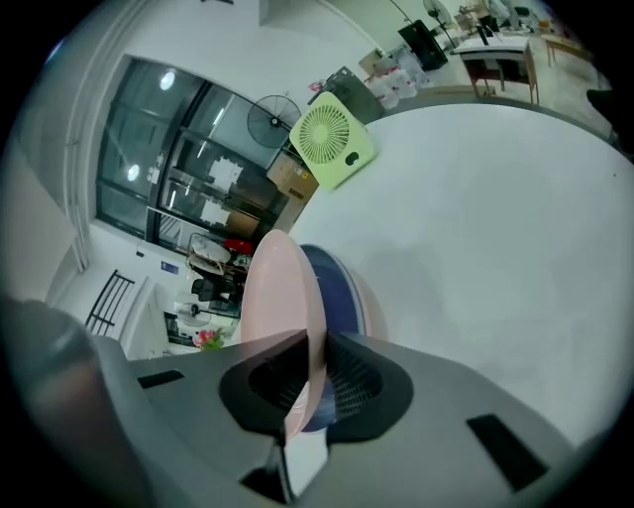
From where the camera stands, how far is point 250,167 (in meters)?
2.627

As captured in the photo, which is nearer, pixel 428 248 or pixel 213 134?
pixel 428 248

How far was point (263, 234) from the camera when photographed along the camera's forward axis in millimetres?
3702

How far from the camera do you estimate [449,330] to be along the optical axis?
166 mm

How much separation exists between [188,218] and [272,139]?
2.571m

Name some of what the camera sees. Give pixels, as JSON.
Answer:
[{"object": "pink plate", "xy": [282, 299]}, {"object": "fan", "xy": [332, 144]}, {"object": "blue plate", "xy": [334, 292]}]

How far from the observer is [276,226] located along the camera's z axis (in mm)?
3363

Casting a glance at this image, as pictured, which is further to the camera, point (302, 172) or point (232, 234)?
point (232, 234)

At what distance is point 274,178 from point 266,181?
0.575m

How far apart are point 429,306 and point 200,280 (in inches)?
127.97

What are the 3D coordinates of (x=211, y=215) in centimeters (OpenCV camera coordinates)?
(-254.0, -97.0, 294.0)

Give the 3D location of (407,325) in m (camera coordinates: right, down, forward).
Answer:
(0.141, 0.112, 0.216)

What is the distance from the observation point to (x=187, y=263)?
3.092m

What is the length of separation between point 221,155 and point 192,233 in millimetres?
1768

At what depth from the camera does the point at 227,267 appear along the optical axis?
2.772 meters

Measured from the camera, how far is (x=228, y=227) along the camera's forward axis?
326.6cm

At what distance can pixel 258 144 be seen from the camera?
2.417m

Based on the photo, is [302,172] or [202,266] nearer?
[302,172]
